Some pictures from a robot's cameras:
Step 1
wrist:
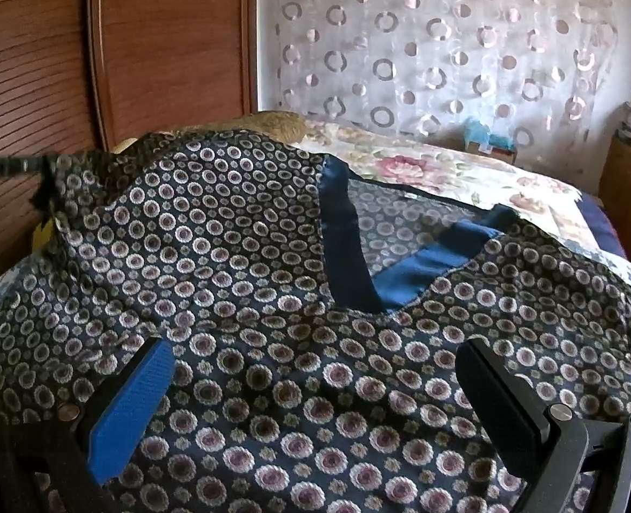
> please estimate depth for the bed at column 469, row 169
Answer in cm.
121.9
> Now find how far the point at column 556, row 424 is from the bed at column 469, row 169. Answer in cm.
133.5
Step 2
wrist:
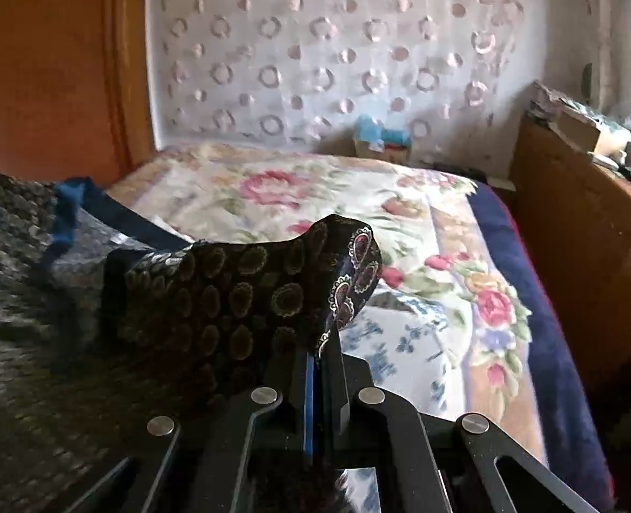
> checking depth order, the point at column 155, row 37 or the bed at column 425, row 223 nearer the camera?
bed at column 425, row 223
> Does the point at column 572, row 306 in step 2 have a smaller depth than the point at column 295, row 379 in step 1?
No
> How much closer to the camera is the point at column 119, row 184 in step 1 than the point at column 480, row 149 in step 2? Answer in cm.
154.8
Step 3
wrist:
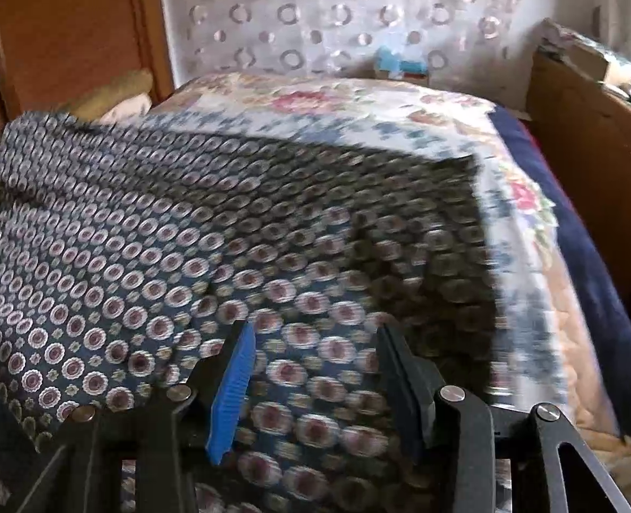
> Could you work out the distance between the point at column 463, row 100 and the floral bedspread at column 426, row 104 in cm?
22.6
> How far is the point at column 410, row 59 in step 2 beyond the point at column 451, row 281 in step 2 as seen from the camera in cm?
82.1
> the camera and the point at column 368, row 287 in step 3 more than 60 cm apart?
No
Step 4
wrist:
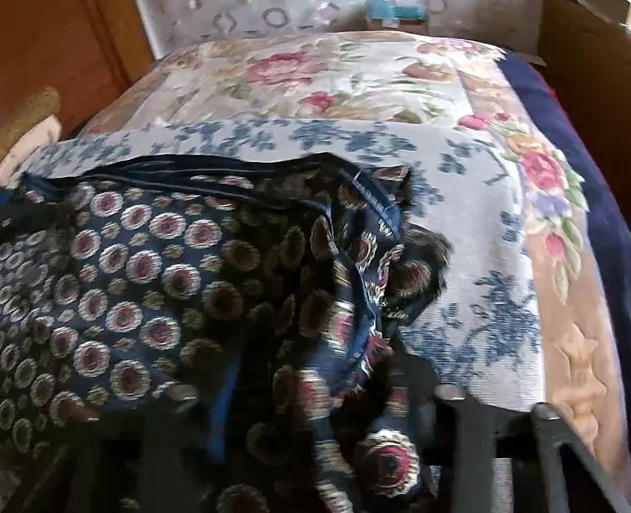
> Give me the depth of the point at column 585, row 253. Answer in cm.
47.2
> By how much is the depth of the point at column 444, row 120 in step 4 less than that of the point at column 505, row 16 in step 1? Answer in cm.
60.3
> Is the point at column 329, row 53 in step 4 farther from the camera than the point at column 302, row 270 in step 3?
Yes
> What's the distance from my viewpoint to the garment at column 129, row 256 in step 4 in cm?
15.0
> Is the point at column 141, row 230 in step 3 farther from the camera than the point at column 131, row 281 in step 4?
Yes
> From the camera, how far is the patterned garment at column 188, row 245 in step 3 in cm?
25.9
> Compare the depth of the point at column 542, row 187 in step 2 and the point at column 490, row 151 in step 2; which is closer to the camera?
point at column 542, row 187 in step 2
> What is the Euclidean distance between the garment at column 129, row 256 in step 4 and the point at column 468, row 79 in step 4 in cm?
108.1
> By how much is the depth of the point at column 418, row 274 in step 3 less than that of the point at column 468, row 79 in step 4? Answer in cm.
66.2
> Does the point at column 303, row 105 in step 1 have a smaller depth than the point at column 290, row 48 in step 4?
No
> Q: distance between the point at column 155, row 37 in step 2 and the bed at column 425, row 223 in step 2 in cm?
206.8
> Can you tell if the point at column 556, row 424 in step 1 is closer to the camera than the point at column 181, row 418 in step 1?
Yes
